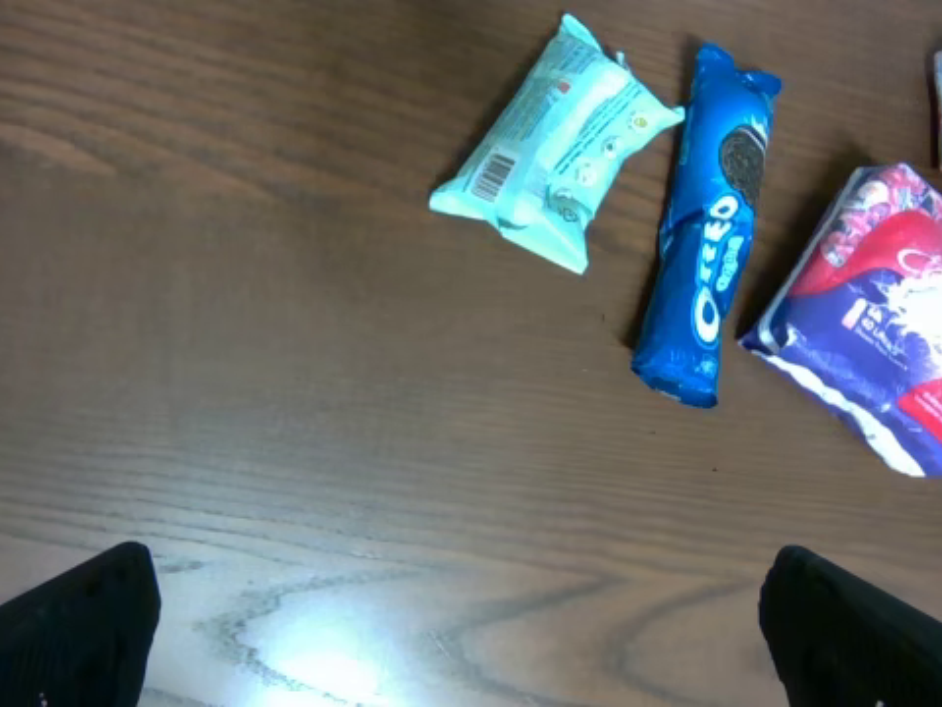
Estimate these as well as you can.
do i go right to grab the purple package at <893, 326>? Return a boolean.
True
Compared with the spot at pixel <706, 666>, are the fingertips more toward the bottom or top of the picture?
The fingertips are closer to the top edge than the spot at pixel <706, 666>.
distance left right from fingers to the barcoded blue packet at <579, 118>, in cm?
The left/right gap between the gripper fingers and the barcoded blue packet at <579, 118> measures 6.1 cm right.
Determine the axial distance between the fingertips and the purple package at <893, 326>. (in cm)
Ignoring sideways offset, the purple package at <893, 326> is ahead of the fingertips along the approach axis by 23.0 cm.
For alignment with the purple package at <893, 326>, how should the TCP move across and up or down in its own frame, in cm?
In the gripper's own frame, pointing the fingers straight at the purple package at <893, 326> calls for a shift of 22.6 cm right and 5.8 cm down.
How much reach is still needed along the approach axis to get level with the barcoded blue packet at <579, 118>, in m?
For the fingertips to be even with the barcoded blue packet at <579, 118>, the arm must advance 0.262 m.
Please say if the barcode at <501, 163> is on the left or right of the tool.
Aligning the TCP with the barcode at <501, 163> requires a shift to the right.
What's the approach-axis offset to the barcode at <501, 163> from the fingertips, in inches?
The axial distance from the jaws to the barcode at <501, 163> is 9.7 in.
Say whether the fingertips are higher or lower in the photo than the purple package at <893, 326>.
In the photo, the fingertips appear lower than the purple package at <893, 326>.
